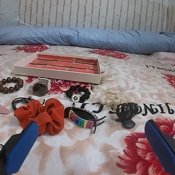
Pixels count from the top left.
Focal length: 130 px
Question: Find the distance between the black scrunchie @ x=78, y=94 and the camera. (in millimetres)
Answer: Roughly 375 mm.

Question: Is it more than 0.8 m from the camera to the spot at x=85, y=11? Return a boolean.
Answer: true

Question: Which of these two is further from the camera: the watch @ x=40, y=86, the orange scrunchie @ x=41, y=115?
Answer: The watch sits farther back.

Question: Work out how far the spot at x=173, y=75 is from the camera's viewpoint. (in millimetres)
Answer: About 638 mm from the camera.

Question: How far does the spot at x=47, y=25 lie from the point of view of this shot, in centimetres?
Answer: Estimated at 132 cm.

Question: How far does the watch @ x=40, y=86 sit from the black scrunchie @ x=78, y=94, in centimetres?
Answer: It comes to 11 cm.

